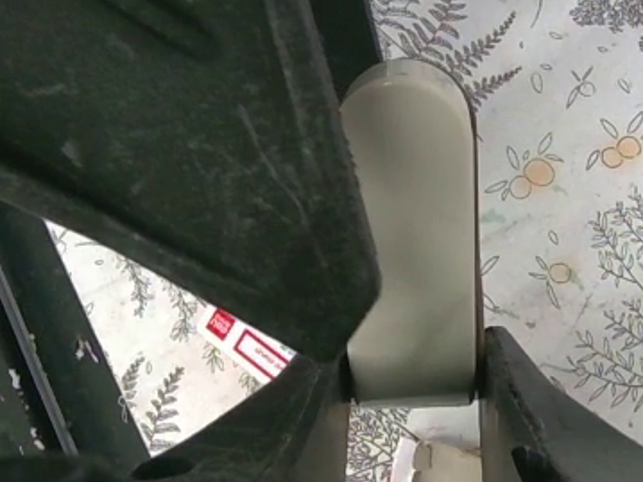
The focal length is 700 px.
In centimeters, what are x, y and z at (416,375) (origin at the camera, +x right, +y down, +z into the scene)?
(1.7, 2.4, 12.5)

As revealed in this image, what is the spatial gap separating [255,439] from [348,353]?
45 mm

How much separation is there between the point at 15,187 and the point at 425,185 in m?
0.06

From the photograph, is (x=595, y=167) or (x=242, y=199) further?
(x=595, y=167)

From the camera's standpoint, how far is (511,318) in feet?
0.86

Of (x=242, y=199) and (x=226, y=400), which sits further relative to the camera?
(x=226, y=400)

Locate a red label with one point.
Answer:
(251, 344)

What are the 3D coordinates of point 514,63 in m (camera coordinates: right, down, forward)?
(0.083, -0.076, 0.294)

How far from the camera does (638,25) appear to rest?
0.920ft

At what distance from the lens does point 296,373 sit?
0.11 m

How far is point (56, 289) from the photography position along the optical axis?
341 mm

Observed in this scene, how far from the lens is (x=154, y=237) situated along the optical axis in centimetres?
7.9

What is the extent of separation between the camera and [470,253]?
11.2cm

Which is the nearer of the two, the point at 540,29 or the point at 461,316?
the point at 461,316

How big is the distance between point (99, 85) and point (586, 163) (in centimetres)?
23.4

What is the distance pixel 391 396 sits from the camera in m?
0.13

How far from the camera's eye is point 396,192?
0.11 meters

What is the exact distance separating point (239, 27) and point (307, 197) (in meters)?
0.02
